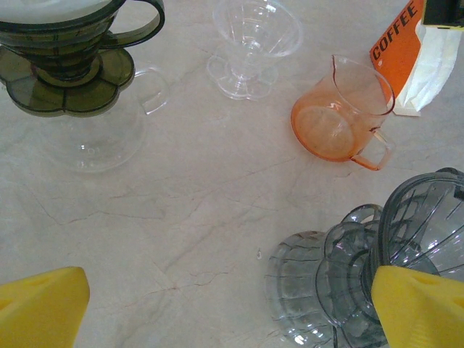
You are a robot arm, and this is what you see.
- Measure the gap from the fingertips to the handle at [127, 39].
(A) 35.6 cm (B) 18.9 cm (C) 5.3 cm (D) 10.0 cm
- B
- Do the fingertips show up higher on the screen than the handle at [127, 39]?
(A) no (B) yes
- A
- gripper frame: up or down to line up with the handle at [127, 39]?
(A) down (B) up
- B
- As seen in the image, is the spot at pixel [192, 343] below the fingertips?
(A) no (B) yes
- B
